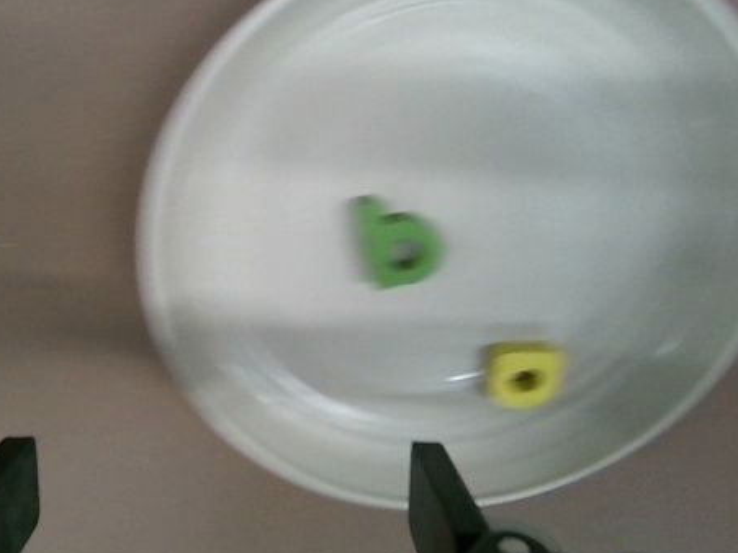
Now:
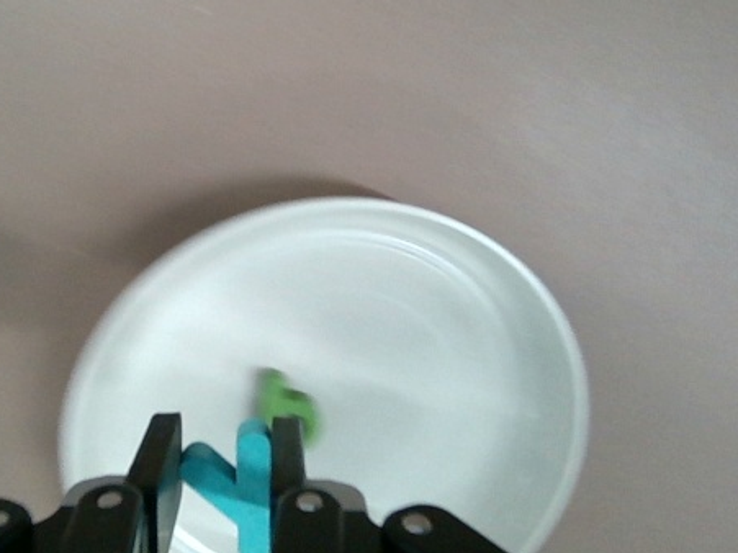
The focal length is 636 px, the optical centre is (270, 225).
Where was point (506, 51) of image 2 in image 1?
out of view
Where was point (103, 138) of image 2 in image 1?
[74, 2]
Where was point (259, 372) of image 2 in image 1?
[347, 202]
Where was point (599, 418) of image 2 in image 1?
out of view
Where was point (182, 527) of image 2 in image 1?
[325, 401]
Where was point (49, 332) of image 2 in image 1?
[110, 238]
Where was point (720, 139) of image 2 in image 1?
out of view
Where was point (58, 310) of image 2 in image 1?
[108, 211]
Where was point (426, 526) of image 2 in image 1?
on the gripper
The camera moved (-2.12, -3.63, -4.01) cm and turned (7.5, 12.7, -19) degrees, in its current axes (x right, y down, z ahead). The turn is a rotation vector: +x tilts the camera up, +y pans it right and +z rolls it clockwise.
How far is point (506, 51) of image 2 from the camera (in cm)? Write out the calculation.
Match in image 1: out of view, so can't triangulate
Depth ≈ 23.6 cm
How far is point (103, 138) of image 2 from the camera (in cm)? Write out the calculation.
Match in image 1: (74, 2)
Lens distortion: small
Without the rotation = (74, 2) rotated by (-7.5, -12.7, 19) degrees = (-2, 0)
Disparity in y = 0 − 138 = -138 px
Pixels from centre = 0 − 225 = -225 px
Depth = (focal length × move down − pixels from centre × move ahead) / disparity = (636 × (-3.63) − (-225) × (-4.01)) / (-138) = (-2308.68 − 902.25) / (-138) = -3210.93 / (-138) = 23.3 cm
